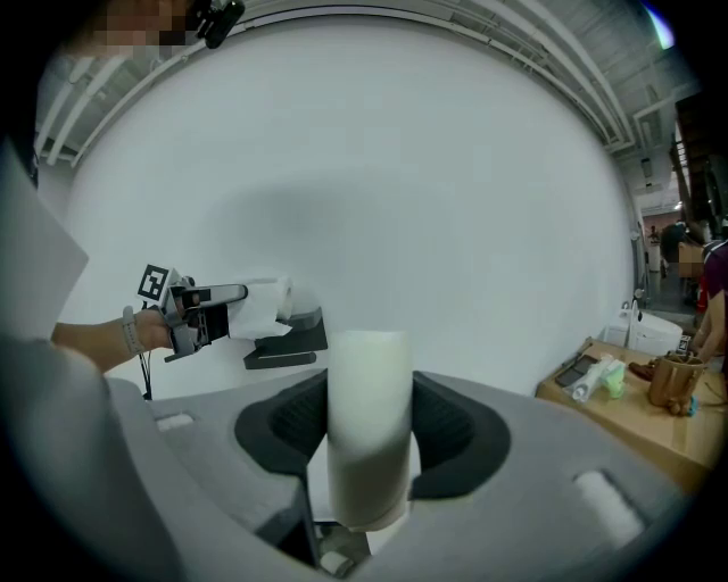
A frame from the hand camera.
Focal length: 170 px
### So is the spot at x=367, y=365 further from the camera than 160mm, would you say? Answer yes or no.
No

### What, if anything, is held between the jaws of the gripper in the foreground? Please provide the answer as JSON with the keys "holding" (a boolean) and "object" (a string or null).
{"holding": true, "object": "white cylinder"}

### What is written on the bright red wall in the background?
The wall is white and has no visible writing.

### The surface at x=371, y=367 or the surface at x=283, y=194: which one is nearer the camera? Use a full sentence.
The surface at x=371, y=367 and the surface at x=283, y=194 differ in depth, and the closer of them is the surface at x=371, y=367.

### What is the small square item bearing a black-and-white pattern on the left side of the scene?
It is a printed fiducial marker attached to a hand-held device.

